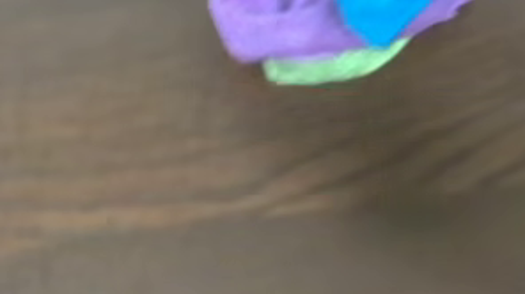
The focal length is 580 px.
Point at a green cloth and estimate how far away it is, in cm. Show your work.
Pixel: (355, 64)
Edges: (266, 76), (392, 57)
Span in the image = sqrt((392 - 266)^2 + (76 - 57)^2) = 127 px
Real span ≈ 9.1 cm
Depth = focal length * real span / span in the image = 580 * 9.1 / 127 = 41.6 cm
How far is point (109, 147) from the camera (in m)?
0.408
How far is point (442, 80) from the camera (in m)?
0.408
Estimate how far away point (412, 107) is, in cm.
40.2
